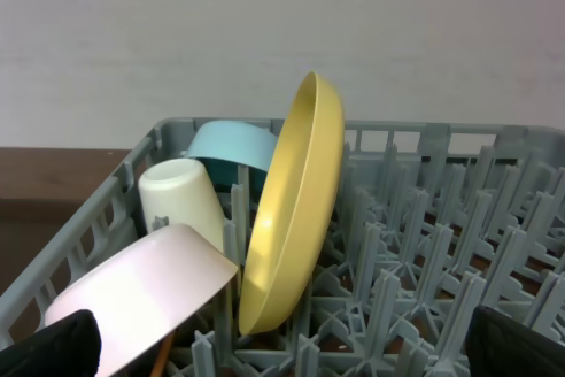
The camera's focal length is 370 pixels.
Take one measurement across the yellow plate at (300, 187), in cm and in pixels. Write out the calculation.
True span ~ 14.7 cm
Edges: (260, 331), (330, 85)
Span in the image = sqrt((330 - 260)**2 + (331 - 85)**2) = 256 px
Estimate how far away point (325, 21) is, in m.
0.523
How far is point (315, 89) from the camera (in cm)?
22.7
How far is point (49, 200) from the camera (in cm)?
46.1
